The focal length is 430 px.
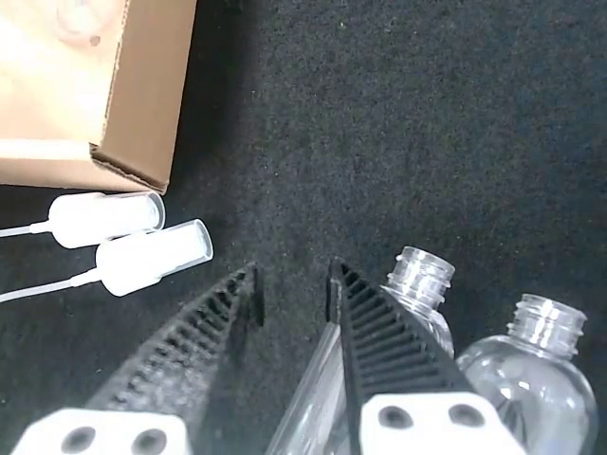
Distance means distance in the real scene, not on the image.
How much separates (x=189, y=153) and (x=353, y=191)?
88 mm

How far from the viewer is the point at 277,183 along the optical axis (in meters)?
0.213

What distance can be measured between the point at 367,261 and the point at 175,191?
10.4cm

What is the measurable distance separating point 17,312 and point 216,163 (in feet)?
0.427

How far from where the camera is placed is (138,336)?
21.0cm

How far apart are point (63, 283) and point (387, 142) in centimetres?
17.9

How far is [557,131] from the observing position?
0.199 metres

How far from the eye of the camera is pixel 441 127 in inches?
8.26

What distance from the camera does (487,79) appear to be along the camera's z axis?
21.0 centimetres

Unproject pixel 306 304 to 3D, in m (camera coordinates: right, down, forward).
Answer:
(0.004, 0.039, 0.206)

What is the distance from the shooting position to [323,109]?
0.723ft

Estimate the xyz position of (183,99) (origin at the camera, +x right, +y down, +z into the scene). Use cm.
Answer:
(-6.1, -6.6, 22.8)

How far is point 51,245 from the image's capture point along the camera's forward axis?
0.227 m

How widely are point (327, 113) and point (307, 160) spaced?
2.7 cm

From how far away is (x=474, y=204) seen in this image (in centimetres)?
20.1

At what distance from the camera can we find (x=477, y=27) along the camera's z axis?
215mm

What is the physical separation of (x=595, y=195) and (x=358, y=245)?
0.347ft

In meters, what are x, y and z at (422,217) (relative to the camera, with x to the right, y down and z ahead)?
(0.059, -0.003, 0.204)
